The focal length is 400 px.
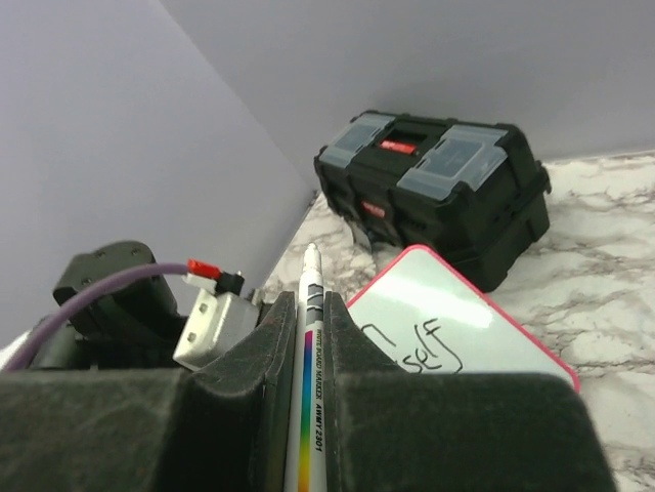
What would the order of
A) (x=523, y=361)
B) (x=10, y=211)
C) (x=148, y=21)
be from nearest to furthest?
(x=523, y=361)
(x=10, y=211)
(x=148, y=21)

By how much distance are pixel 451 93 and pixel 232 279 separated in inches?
25.98

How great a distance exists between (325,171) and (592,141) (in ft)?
1.595

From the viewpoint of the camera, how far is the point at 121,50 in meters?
0.811

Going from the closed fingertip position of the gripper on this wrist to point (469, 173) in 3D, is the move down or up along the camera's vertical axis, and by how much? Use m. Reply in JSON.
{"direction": "up", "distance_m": 0.121}

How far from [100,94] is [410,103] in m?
0.617

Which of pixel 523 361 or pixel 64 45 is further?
pixel 64 45

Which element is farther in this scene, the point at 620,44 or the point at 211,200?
the point at 211,200

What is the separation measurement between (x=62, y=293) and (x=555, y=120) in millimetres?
771

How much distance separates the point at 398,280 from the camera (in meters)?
0.573

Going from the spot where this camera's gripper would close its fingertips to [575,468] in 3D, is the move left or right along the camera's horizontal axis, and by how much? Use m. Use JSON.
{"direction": "right", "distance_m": 0.025}

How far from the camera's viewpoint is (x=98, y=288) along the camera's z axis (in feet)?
0.854

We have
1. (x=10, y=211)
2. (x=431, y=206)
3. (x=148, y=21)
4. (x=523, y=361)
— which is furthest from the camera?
(x=148, y=21)

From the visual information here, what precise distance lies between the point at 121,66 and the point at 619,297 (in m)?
0.969

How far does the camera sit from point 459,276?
1.828ft

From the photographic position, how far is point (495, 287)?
0.648 metres

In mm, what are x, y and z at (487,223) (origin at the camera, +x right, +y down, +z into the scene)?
(224, -35, 570)

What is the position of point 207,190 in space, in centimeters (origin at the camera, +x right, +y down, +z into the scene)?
(-29.2, -13.8, 95.3)

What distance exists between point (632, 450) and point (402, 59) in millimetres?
680

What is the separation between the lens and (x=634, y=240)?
581 millimetres

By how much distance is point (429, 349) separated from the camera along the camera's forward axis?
528 millimetres

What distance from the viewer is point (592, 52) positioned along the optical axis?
59.8 cm

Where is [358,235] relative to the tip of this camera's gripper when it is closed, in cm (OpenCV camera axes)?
(6.7, -4.8, 71.6)

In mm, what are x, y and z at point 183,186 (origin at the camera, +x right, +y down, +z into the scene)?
(-333, -141, 909)

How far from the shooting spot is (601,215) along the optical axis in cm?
63.5

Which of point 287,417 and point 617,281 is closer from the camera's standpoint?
point 287,417

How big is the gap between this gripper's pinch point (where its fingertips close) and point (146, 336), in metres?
0.206
